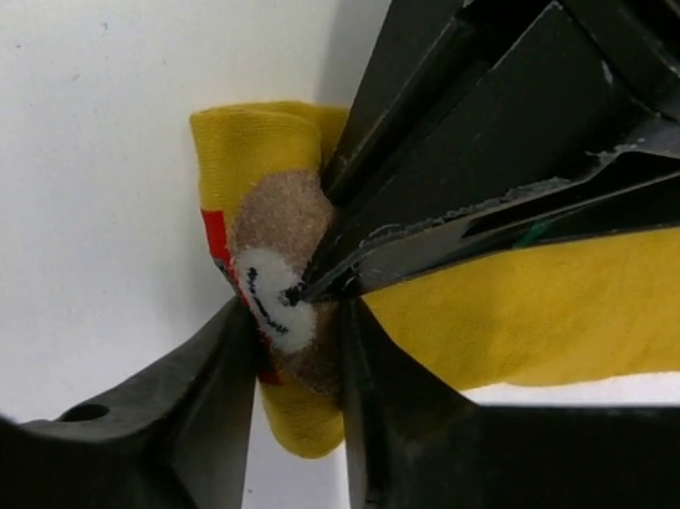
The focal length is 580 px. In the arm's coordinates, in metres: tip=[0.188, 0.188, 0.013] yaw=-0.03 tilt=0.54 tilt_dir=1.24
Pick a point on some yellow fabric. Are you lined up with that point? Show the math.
Yellow fabric: at (664, 300)
Going straight down, the gripper lands at: (297, 304)
Gap right in the image ≈ 0.106 m
Gap up in the image ≈ -0.007 m
Image right, in the arm's axes = (cos(yaw), sin(yaw)) = (cos(-0.03), sin(-0.03)) = (1.000, -0.030)
Image up, in the arm's axes = (-sin(yaw), cos(yaw)) = (0.030, 1.000)
Move = gap right · image right + gap up · image up = 0.106 · (1.000, -0.030) + (-0.007) · (0.030, 1.000) = (0.106, -0.010) m
Target = tip + move = (0.188, 0.188) + (0.106, -0.010) = (0.294, 0.178) m
Distance to move = √(0.106² + (-0.010)²) = 0.106 m
Lined up (within 0.02 m)? 0.106 ≥ 0.02, so no
